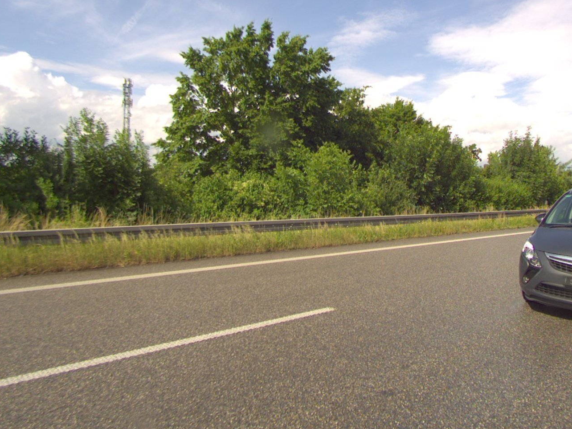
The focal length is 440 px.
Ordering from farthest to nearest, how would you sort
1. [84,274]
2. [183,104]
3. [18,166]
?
[183,104], [18,166], [84,274]

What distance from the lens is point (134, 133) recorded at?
45.2ft

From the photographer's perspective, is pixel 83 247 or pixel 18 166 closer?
pixel 83 247

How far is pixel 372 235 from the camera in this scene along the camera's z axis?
1406 cm

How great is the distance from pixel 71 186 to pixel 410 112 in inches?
941

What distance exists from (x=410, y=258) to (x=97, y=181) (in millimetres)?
8496

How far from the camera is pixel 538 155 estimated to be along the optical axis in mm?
31797

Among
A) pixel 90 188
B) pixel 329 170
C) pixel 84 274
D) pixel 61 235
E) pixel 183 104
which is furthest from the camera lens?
pixel 183 104

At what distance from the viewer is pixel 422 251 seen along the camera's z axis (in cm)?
1131

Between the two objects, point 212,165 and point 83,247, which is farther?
point 212,165

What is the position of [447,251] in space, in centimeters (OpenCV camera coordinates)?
(416, 93, 1114)

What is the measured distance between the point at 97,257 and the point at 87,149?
4.34m

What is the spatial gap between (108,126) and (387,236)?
903 centimetres

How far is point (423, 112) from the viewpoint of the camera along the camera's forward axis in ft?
102

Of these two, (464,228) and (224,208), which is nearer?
(224,208)

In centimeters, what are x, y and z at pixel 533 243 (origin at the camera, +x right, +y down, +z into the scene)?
(331, 38, 573)

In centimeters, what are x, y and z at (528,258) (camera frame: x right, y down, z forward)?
(314, 55, 555)

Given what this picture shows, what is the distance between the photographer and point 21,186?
41.6ft

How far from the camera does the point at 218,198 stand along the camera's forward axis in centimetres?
1563

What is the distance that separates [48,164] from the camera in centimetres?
1188

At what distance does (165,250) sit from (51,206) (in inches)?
130

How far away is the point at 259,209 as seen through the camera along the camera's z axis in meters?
15.6

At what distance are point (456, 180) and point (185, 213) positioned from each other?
1682 cm
